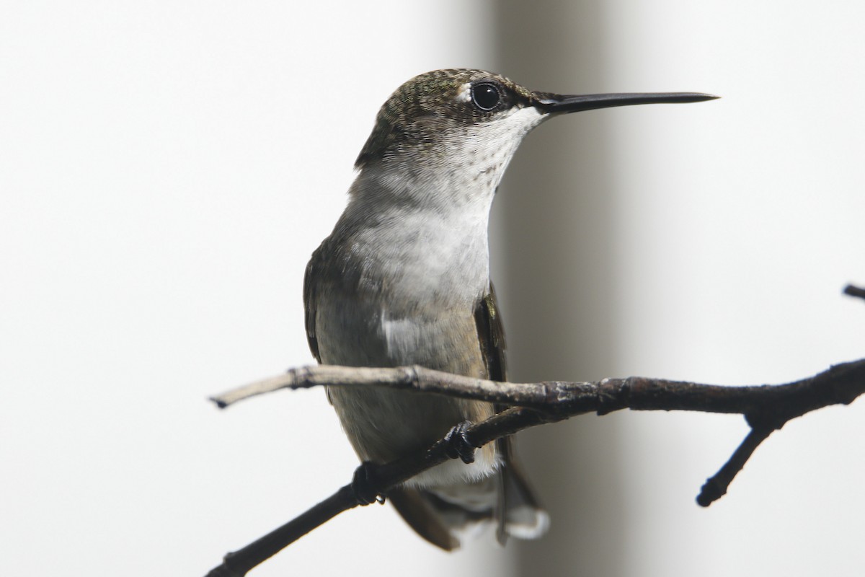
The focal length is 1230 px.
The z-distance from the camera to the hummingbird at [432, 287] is 11.7 centimetres.
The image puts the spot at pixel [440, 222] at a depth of 12.0 centimetres.
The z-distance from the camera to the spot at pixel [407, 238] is 11.8 centimetres.
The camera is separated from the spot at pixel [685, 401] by 8.1 centimetres.
